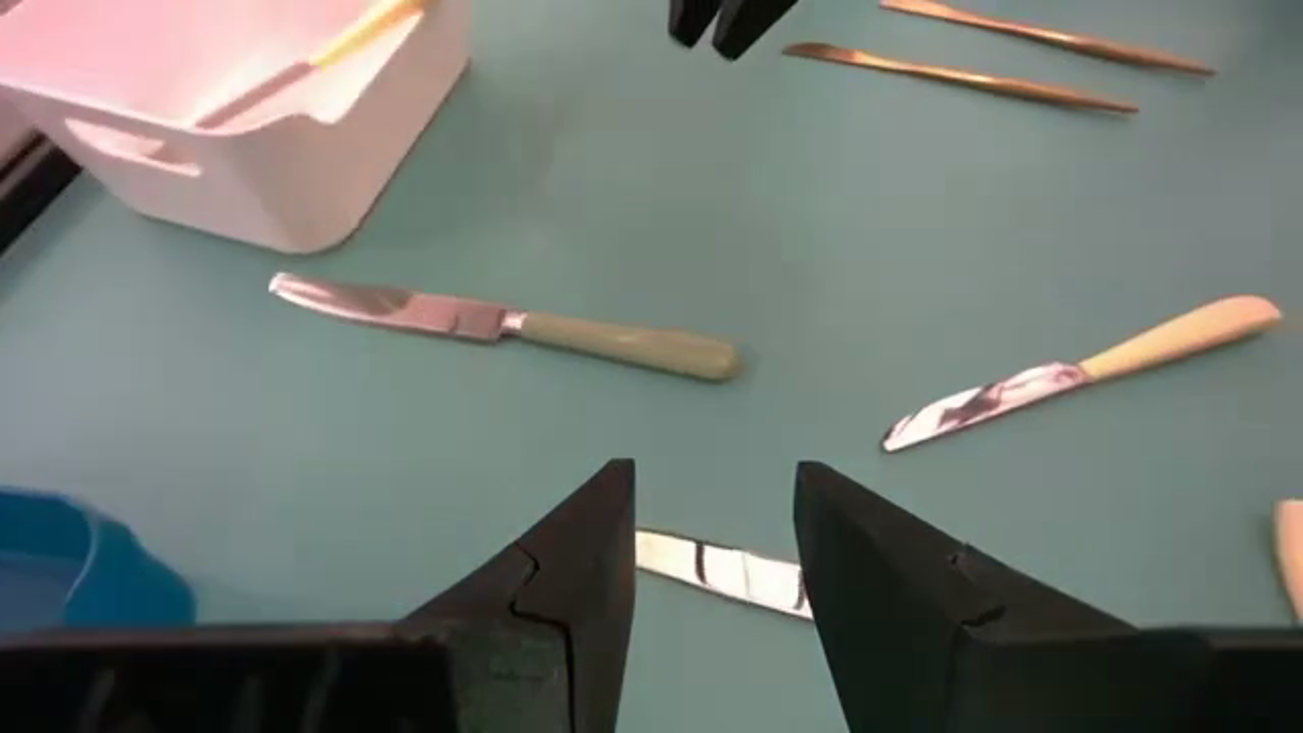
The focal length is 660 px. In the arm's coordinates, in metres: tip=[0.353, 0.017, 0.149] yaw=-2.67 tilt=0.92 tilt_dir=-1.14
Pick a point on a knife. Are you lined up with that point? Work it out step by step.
Knife: at (681, 353)
Spot straight below the gripper: (665, 649)
Gap right in the image ~ 0.006 m
Gap up in the image ~ 0.118 m
Image right, in the arm's axes = (cos(yaw), sin(yaw)) = (cos(-2.67), sin(-2.67)) = (-0.891, -0.454)
Image up, in the arm's axes = (-sin(yaw), cos(yaw)) = (0.454, -0.891)
Move = gap right * image right + gap up * image up = 0.006 * (-0.891, -0.454) + 0.118 * (0.454, -0.891) = (0.048, -0.108) m
Goal = tip + move = (0.353, 0.017) + (0.048, -0.108) = (0.401, -0.091) m
Length of the move = sqrt(0.048**2 + (-0.108)**2) = 0.118 m
Lined up (within 0.02 m)? 0.118 >= 0.02, so no
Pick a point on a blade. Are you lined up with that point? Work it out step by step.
Blade: at (1039, 383)
Spot straight below the gripper: (665, 649)
Gap right in the image ~ 0.167 m
Gap up in the image ~ 0.111 m
Image right, in the arm's axes = (cos(yaw), sin(yaw)) = (cos(-2.67), sin(-2.67)) = (-0.891, -0.454)
Image up, in the arm's axes = (-sin(yaw), cos(yaw)) = (0.454, -0.891)
Move = gap right * image right + gap up * image up = 0.167 * (-0.891, -0.454) + 0.111 * (0.454, -0.891) = (-0.098, -0.175) m
Goal = tip + move = (0.353, 0.017) + (-0.098, -0.175) = (0.255, -0.158) m
Length of the move = sqrt((-0.098)**2 + (-0.175)**2) = 0.201 m
Lined up (within 0.02 m)? 0.201 >= 0.02, so no
